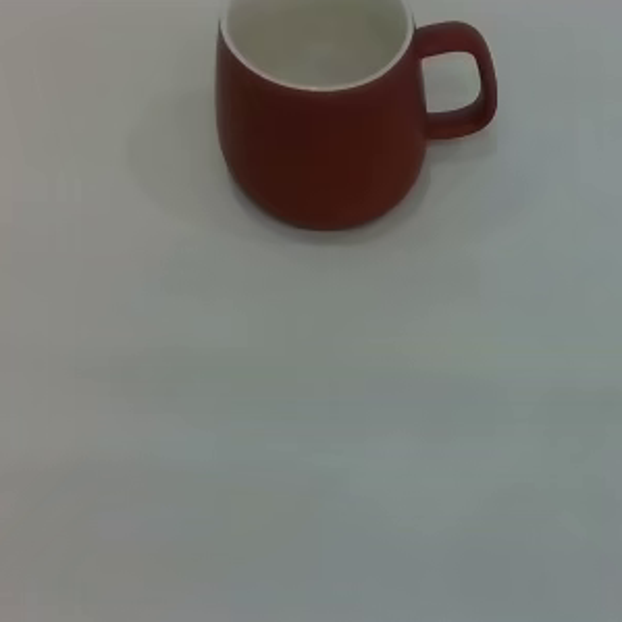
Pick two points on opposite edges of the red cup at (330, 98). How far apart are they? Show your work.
True span: about 10.5 cm
Edge pixels: (216, 37), (425, 150)
Span in pixels = sqrt((425 - 216)^2 + (150 - 37)^2) = 238 px
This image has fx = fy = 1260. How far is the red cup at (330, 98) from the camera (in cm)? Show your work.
Depth = focal length * true span / span in pixels = 1260 * 10.5 / 238 = 55.6 cm
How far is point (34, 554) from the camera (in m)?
0.501
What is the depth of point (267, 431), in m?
0.536
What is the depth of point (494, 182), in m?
0.614
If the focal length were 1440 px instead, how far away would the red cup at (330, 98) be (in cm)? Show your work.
Depth = focal length * true span / span in pixels = 1440 * 10.5 / 238 = 63.5 cm
